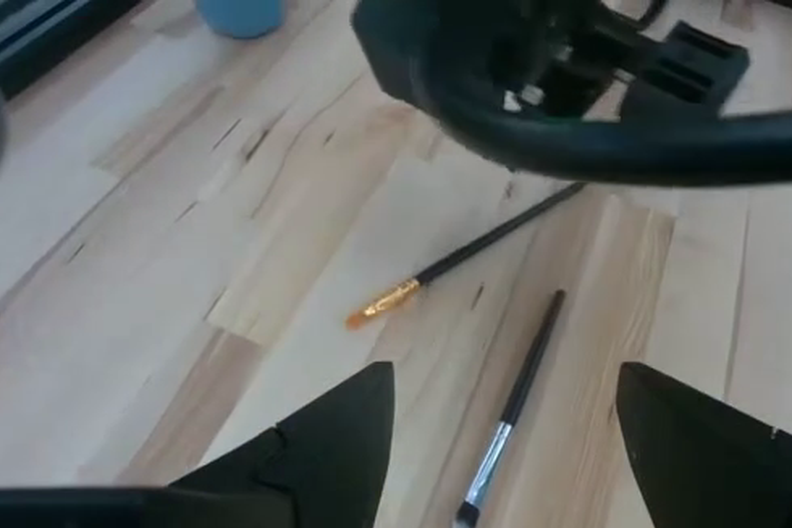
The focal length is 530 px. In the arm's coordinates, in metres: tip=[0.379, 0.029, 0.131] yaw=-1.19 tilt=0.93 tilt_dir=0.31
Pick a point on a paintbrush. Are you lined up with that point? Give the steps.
Paintbrush: pixel (467, 517)
Where the gripper would land if lowered straight down: (463, 515)
Error right in the image: about 0.002 m
Error up in the image: about -0.001 m
Image right, in the arm's axes = (cos(yaw), sin(yaw)) = (cos(-1.19), sin(-1.19)) = (0.372, -0.928)
Image up, in the arm's axes = (-sin(yaw), cos(yaw)) = (0.928, 0.372)
Move = error right * image right + error up * image up = 0.002 * (0.372, -0.928) + (-0.001) * (0.928, 0.372) = (0.000, -0.002) m
New position = tip + move = (0.379, 0.029) + (0.000, -0.002) = (0.379, 0.027) m
Distance to move = sqrt(0.000^2 + (-0.002)^2) = 0.002 m
Lined up (within 0.02 m)? 0.002 < 0.02, so yes
